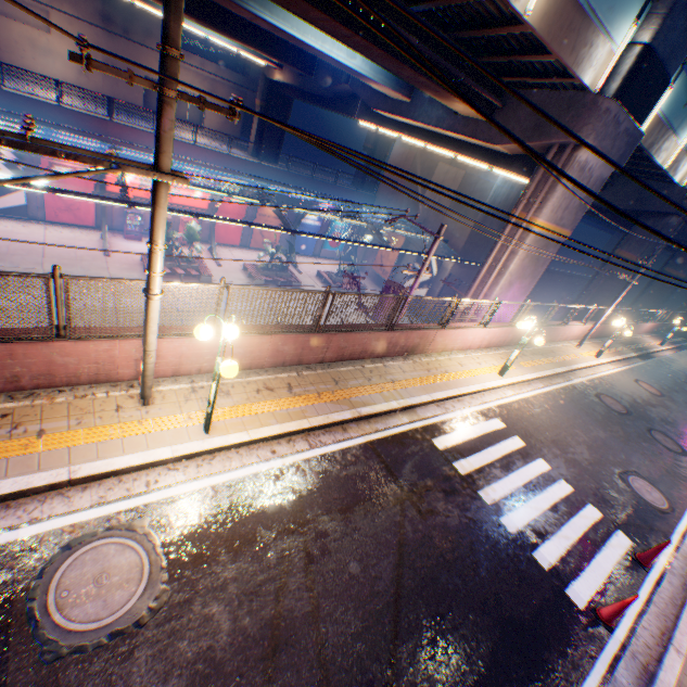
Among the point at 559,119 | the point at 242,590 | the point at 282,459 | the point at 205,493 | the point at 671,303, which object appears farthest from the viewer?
the point at 671,303

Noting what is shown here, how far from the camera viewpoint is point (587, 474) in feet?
32.4

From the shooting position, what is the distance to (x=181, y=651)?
409cm

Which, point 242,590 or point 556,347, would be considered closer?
point 242,590

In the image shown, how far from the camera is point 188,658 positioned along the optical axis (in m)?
4.06

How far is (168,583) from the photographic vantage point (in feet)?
15.0

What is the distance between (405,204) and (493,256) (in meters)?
19.1

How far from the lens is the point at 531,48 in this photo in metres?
11.2

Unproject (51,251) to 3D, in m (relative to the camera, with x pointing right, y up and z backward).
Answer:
(-17.35, 5.48, -20.60)

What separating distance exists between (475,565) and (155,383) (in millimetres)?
7031

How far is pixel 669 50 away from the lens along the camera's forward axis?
38.8 ft

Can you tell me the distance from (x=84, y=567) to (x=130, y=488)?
1132mm

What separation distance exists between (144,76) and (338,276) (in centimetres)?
3027

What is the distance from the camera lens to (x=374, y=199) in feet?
116

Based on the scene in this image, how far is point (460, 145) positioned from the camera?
17.7m

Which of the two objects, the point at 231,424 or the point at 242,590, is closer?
the point at 242,590

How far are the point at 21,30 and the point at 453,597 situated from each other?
5034 centimetres

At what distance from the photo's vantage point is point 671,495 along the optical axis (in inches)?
413

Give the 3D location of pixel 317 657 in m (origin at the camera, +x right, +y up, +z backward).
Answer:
(-0.34, -4.05, -4.47)

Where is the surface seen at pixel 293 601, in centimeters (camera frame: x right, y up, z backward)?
(-71, -364, -489)

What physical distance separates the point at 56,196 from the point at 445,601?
96.7ft

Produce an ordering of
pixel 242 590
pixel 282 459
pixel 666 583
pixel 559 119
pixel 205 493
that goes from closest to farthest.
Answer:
1. pixel 242 590
2. pixel 205 493
3. pixel 282 459
4. pixel 666 583
5. pixel 559 119

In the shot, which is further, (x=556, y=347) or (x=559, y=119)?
(x=556, y=347)
